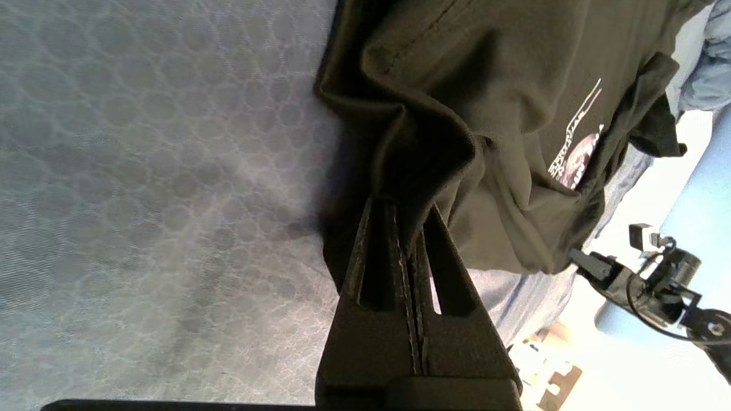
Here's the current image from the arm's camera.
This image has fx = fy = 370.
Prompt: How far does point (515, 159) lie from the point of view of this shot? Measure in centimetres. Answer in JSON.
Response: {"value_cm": 21}

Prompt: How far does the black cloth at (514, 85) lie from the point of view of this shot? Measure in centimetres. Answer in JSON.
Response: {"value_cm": 17}

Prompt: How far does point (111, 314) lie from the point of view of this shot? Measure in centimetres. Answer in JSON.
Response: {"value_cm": 9}

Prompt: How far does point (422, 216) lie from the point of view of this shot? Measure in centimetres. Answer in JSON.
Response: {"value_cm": 11}

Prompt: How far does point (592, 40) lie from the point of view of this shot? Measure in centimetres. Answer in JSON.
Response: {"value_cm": 28}

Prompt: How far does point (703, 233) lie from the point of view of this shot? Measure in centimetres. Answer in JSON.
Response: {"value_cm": 104}

